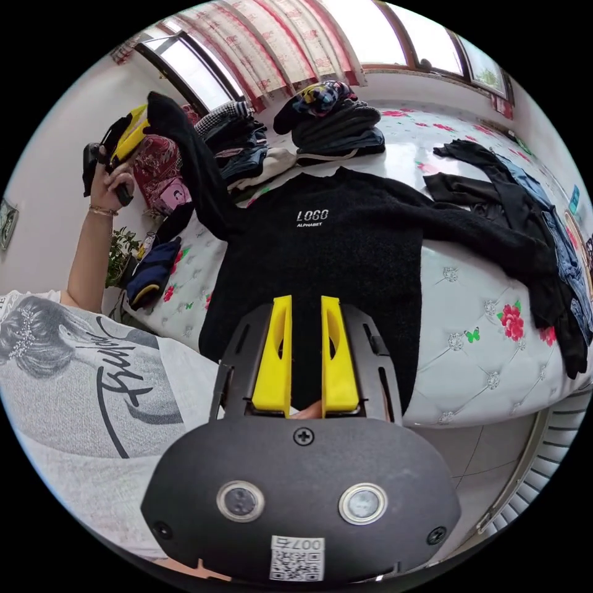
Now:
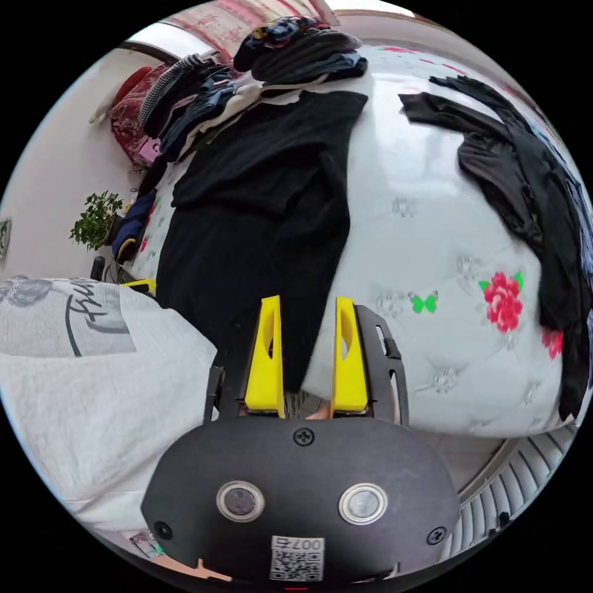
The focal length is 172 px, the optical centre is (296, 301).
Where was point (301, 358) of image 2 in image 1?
[407, 393]
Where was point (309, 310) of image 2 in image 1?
[408, 355]
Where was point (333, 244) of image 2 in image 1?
[416, 306]
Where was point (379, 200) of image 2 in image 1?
[435, 272]
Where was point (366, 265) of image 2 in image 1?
[437, 318]
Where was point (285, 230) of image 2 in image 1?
[378, 296]
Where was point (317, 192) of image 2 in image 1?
[396, 267]
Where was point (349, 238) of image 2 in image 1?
[423, 301]
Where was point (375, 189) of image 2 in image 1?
[430, 264]
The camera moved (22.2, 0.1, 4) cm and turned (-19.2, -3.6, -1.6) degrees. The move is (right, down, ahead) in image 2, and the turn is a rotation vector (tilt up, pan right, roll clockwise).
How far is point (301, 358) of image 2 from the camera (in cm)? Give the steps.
Same point in image 1: (407, 393)
Lens distortion: too large to triangulate
Depth by eye ≈ 25.4 cm
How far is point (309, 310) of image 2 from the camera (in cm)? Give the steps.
Same point in image 1: (408, 355)
Lens distortion: too large to triangulate
Depth by eye ≈ 25.8 cm
